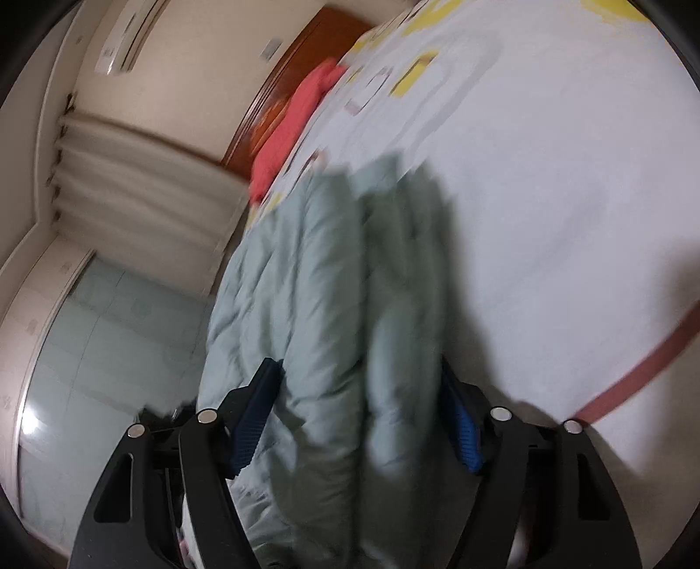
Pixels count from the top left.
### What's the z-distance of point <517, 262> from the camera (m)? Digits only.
0.080

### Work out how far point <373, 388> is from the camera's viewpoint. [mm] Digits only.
82

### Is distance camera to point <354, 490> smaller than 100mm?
yes

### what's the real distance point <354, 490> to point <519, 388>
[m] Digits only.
0.063

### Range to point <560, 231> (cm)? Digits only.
6.8

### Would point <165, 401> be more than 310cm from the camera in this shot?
no

